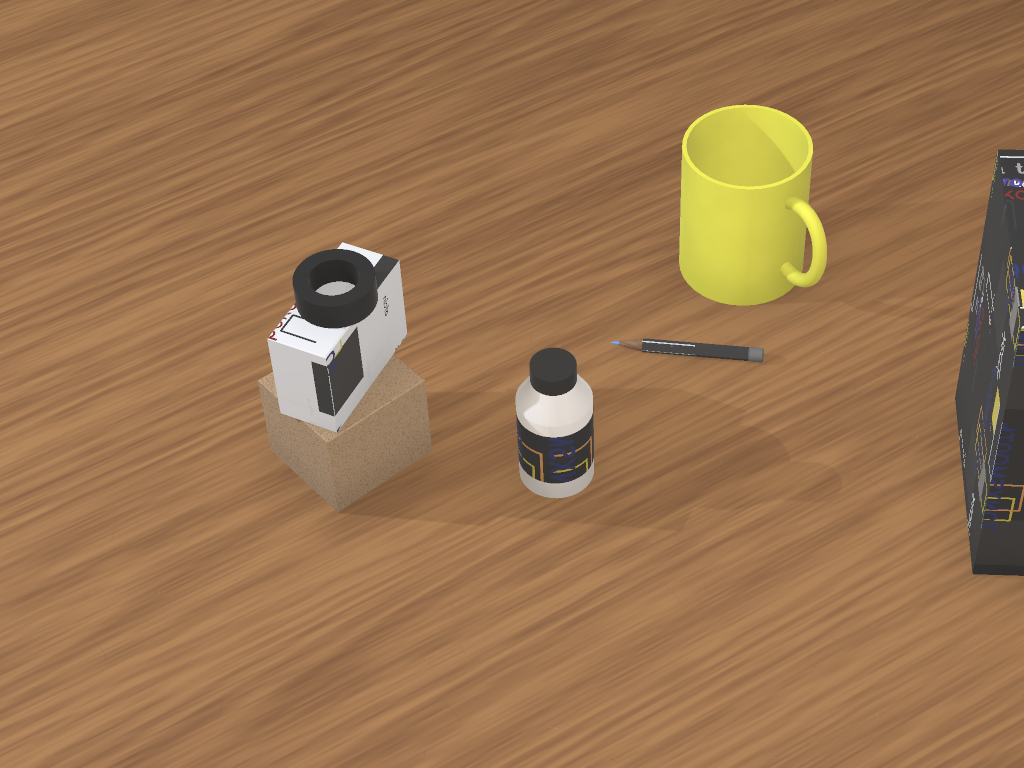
Checking: how far is the box near <337, 356> from my camera right now? Roughly is fine.
Answer: 1.3 m
In terms of depth, which comes first from the camera: the point at <556, 475> or the point at <627, 66>?
Answer: the point at <556, 475>
Tell me the distance from the viewpoint to the pencil near <695, 349>. Roughly is fine.
Answer: 1.4 m
Quick one: depth of the mug near <747, 223>? Roughly is fine.
Answer: 1.4 m
From where this photo was taken, how far away is the point at <762, 439>? Roughly is fine.
Answer: 1.4 m
